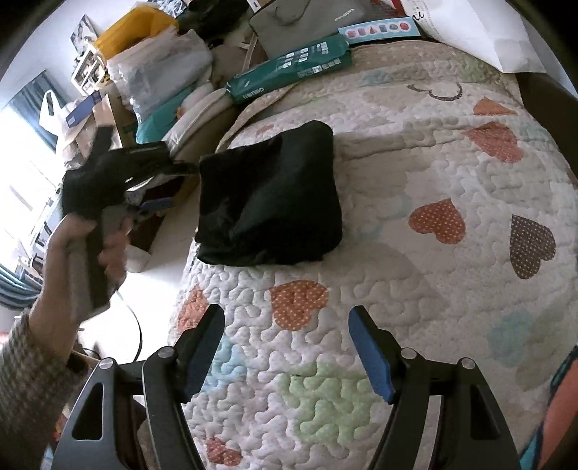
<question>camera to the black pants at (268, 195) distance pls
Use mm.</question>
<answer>221mm</answer>
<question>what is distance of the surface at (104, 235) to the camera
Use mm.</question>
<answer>163mm</answer>
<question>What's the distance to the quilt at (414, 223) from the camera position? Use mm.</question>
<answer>205mm</answer>
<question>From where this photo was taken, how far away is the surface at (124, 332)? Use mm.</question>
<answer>873mm</answer>
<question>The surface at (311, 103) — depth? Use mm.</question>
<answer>412mm</answer>
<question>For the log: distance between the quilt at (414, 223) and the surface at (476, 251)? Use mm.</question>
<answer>75mm</answer>
